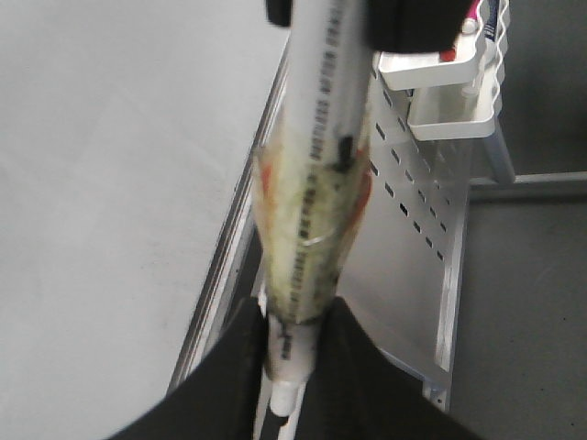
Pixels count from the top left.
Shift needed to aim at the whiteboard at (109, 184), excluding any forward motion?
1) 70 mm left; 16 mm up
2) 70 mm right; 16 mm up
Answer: 1
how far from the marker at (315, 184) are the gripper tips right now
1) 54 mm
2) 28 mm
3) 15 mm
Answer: 1
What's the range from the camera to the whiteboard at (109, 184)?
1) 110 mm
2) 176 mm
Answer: 2
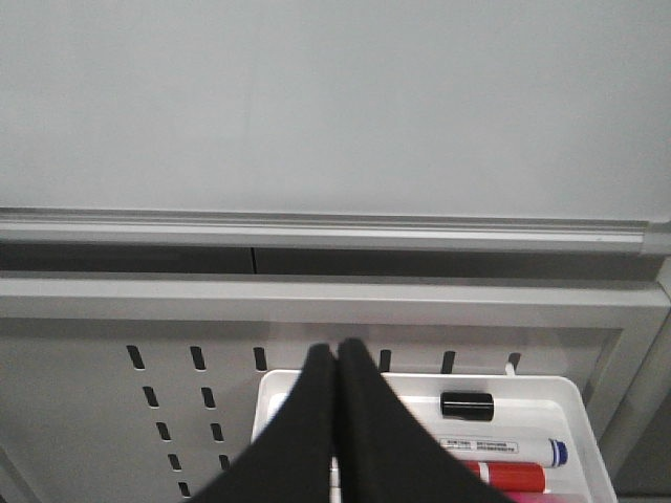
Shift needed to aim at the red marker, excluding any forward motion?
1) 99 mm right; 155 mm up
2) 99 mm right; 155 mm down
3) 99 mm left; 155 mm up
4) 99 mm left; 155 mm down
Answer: 2
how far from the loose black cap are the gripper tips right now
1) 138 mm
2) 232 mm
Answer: 2
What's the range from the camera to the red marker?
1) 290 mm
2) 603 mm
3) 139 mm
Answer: 1
